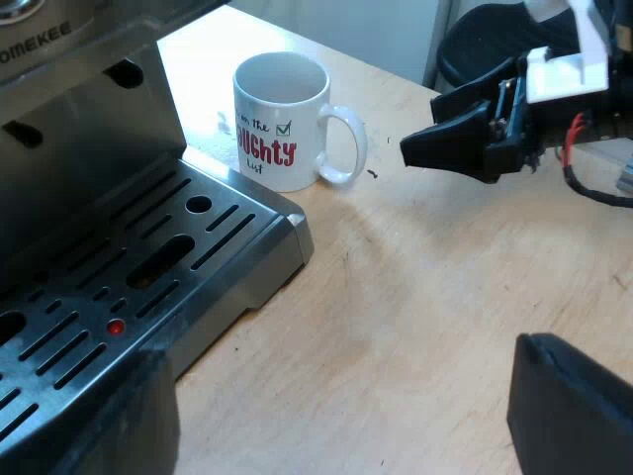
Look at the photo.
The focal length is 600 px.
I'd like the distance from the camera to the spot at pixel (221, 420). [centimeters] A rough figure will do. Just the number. 39
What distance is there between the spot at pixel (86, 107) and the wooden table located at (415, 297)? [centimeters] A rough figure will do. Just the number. 27
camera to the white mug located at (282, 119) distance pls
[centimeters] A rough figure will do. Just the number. 48
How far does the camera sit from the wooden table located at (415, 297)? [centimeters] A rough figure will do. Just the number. 47
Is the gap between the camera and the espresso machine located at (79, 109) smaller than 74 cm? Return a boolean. true
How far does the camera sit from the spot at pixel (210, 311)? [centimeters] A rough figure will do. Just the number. 39
